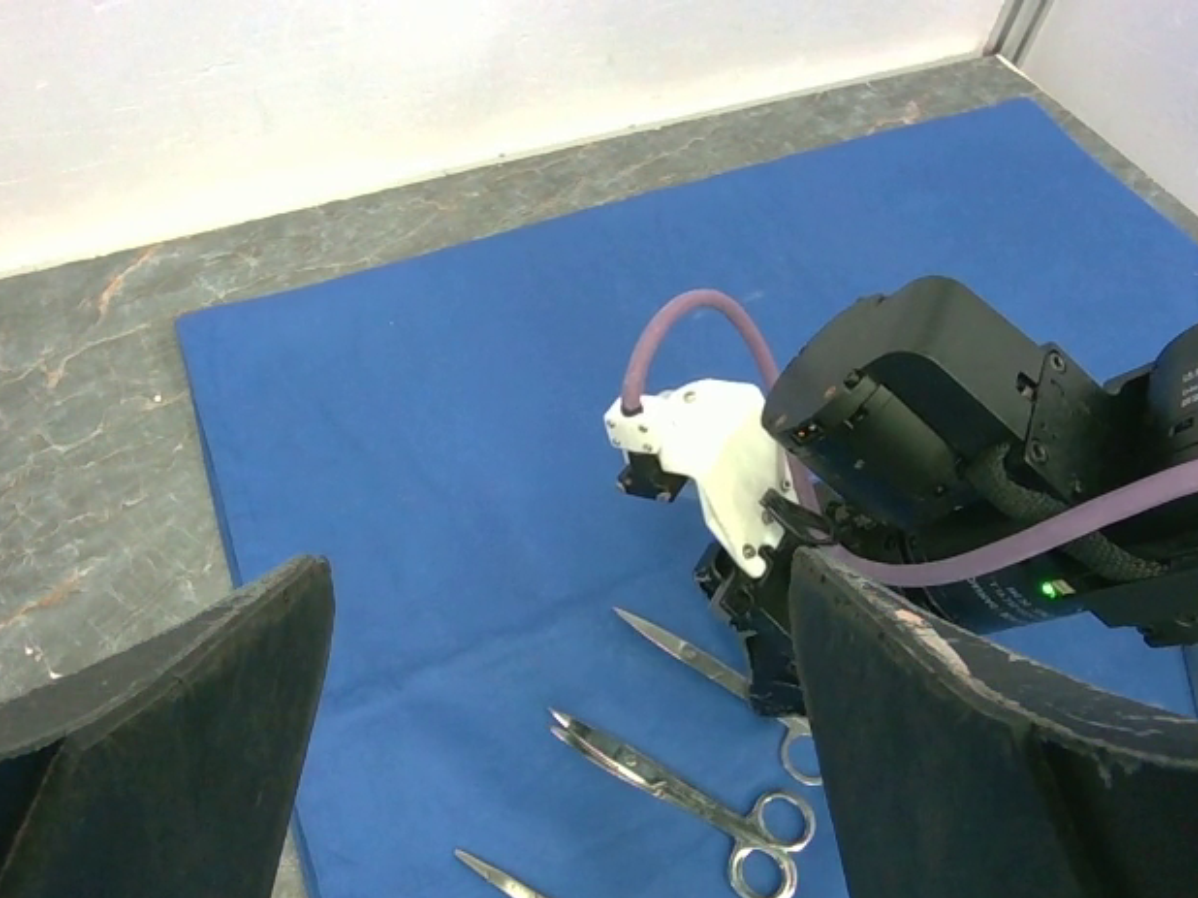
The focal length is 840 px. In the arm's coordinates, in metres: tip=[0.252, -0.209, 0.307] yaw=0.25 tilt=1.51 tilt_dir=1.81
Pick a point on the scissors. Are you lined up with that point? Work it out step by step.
Scissors: pixel (667, 641)
Going straight down, the gripper lands at: (543, 879)
Error right in the image ≈ 0.065 m
Error up in the image ≈ 0.114 m
Image right, in the arm's axes = (cos(yaw), sin(yaw)) = (cos(0.25), sin(0.25)) = (0.969, 0.247)
Image up, in the arm's axes = (-sin(yaw), cos(yaw)) = (-0.247, 0.969)
Move = error right × image right + error up × image up = 0.065 × (0.969, 0.247) + 0.114 × (-0.247, 0.969) = (0.035, 0.127) m
New position = tip + move = (0.252, -0.209) + (0.035, 0.127) = (0.287, -0.082) m
Length of the move = √(0.035² + 0.127²) = 0.132 m
Lined up (within 0.02 m)? 0.132 ≥ 0.02, so no
